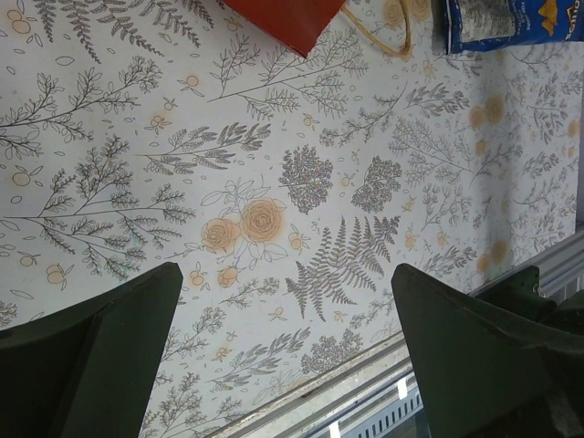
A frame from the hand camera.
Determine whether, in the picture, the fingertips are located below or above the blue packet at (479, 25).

below

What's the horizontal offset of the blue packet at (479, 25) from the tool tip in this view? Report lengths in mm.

right 227 millimetres

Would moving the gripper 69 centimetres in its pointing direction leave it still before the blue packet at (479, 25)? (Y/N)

N

